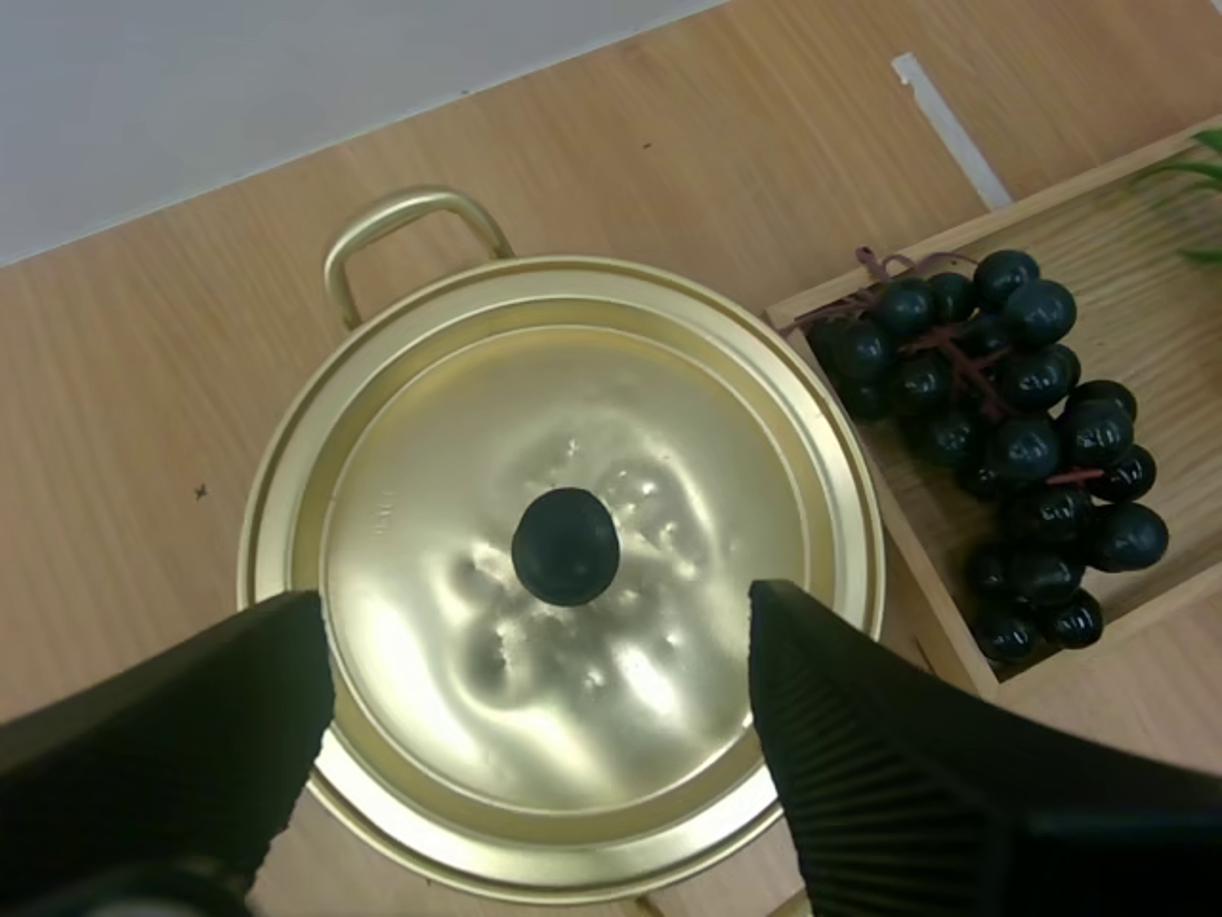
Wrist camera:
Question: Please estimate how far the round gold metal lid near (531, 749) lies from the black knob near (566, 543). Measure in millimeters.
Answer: approx. 57 mm

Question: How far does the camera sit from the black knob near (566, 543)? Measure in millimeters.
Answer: approx. 173 mm

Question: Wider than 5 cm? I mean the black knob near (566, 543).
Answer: no

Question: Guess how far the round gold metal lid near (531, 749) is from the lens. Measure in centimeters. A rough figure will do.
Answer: approx. 19 cm

